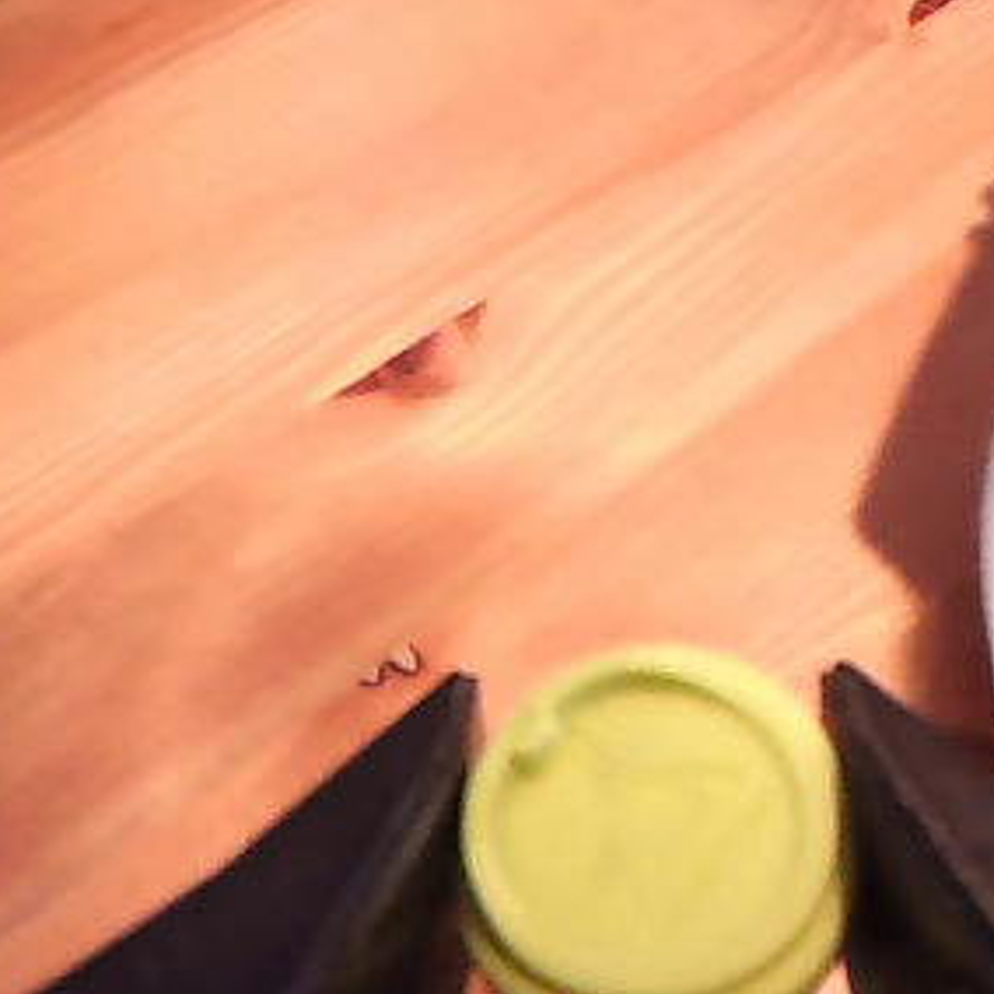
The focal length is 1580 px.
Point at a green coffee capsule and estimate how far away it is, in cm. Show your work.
Pixel: (659, 859)
Edge pixels: (487, 743), (828, 970)
Apparent size = √((828 − 487)² + (970 − 743)²) = 410 px
Physical size ≈ 2.8 cm
Distance from the camera = focal length × physical size / apparent size = 1580 × 2.8 / 410 = 10.8 cm
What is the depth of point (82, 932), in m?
0.20
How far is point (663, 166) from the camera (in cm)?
29.3
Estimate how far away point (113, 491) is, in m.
0.25
